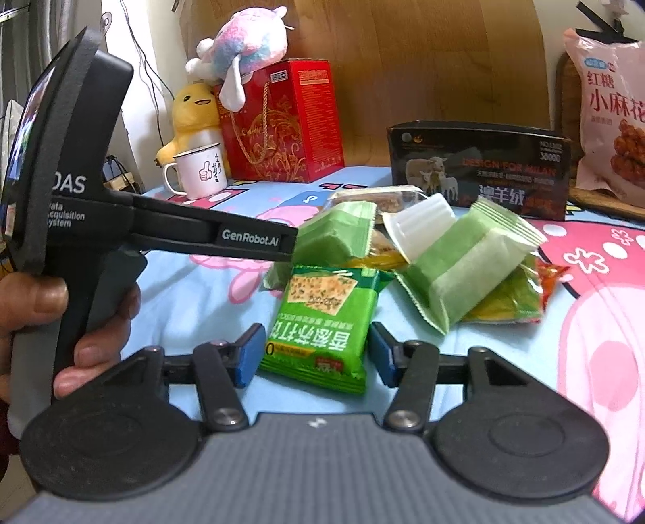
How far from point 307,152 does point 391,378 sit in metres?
0.40

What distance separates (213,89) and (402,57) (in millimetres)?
354

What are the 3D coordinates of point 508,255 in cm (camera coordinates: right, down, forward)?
(10.6, -0.3, 14.1)

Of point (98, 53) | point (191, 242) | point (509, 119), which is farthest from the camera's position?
point (509, 119)

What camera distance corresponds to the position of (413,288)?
0.17m

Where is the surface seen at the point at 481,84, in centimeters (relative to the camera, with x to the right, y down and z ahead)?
(24.7, -26.1, 34.2)

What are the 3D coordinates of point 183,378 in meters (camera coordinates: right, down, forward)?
(-0.042, 0.038, 0.084)

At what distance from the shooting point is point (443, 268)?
15.9 centimetres

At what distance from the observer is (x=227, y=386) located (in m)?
0.07

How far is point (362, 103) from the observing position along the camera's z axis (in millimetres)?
465

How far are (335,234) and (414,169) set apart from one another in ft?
0.54

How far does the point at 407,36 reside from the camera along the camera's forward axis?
0.35m

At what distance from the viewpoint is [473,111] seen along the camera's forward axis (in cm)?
37.7

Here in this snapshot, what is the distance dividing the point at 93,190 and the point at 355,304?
0.388 ft

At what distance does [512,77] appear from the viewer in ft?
1.00

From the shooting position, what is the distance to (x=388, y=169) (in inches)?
17.82

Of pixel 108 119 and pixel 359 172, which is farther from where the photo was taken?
pixel 359 172

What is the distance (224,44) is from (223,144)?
8.09 inches

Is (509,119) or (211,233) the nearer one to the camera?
(211,233)

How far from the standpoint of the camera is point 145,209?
9.9cm

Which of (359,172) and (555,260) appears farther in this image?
(359,172)

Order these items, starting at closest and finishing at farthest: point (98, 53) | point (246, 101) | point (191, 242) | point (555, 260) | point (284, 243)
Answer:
1. point (98, 53)
2. point (191, 242)
3. point (284, 243)
4. point (555, 260)
5. point (246, 101)

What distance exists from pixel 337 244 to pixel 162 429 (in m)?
0.15
